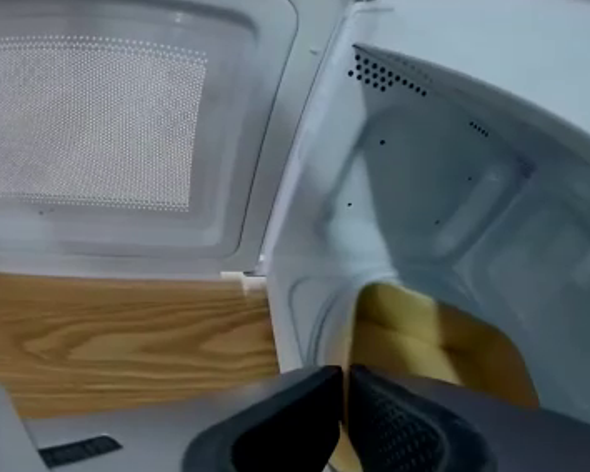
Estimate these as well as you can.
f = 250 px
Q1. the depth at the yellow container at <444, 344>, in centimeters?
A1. 15.8 cm

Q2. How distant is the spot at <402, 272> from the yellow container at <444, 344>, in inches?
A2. 4.3 in

